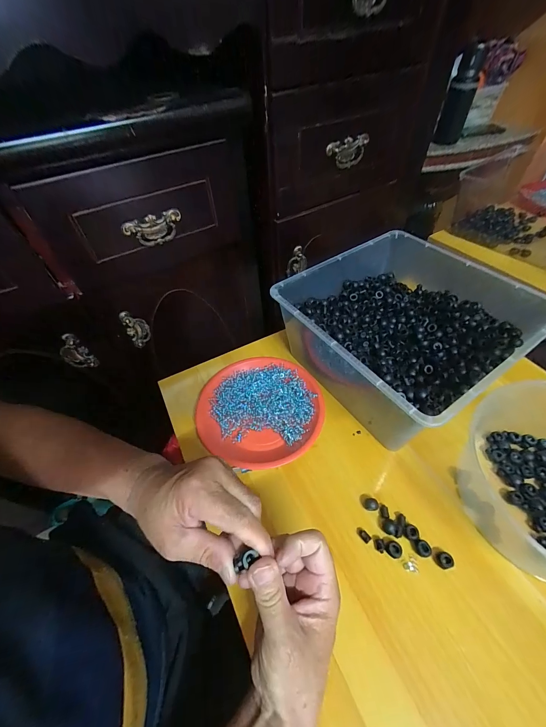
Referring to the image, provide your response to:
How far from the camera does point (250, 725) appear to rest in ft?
0.718

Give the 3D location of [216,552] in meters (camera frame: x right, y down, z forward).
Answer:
(-0.044, 0.148, 0.227)

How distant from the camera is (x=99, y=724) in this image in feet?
0.772

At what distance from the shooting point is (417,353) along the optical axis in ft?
1.581

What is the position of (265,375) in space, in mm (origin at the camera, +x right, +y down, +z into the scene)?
(-13, 20, 496)

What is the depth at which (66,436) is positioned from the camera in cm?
31.6

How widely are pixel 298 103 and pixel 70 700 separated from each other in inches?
27.11

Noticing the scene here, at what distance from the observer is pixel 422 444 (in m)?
0.426

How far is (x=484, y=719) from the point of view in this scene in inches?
10.49

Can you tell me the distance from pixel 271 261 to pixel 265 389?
0.287 metres

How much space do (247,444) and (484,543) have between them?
0.317m

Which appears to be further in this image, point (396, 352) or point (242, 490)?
point (396, 352)

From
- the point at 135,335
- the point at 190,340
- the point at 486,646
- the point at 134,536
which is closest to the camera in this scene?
the point at 486,646

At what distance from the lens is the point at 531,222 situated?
2.785 feet

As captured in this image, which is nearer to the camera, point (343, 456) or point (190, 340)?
point (343, 456)

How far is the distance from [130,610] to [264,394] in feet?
1.002

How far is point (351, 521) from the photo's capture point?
36.8 centimetres

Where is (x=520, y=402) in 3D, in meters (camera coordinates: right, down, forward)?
(0.380, 0.059, 0.446)

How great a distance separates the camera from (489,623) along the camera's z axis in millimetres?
299

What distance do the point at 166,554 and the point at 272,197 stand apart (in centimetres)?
52.4

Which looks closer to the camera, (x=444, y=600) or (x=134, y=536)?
(x=444, y=600)

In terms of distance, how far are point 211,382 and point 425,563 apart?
37.4cm

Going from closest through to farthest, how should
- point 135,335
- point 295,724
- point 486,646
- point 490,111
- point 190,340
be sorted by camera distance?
point 295,724 < point 486,646 < point 135,335 < point 190,340 < point 490,111
